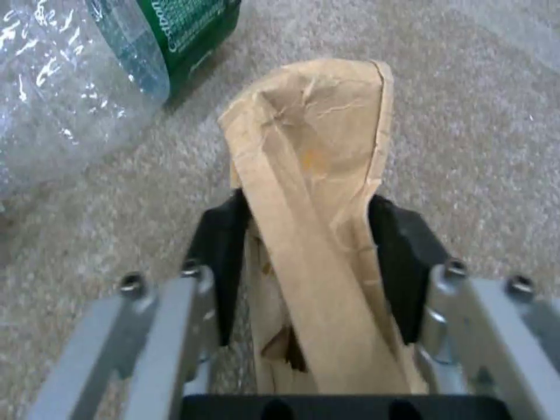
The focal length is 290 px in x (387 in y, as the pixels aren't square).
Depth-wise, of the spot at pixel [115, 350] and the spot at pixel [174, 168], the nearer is the spot at pixel [115, 350].
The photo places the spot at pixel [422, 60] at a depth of 207 mm.
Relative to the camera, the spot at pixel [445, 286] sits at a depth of 79 mm.
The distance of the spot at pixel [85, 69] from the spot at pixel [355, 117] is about 129 mm.
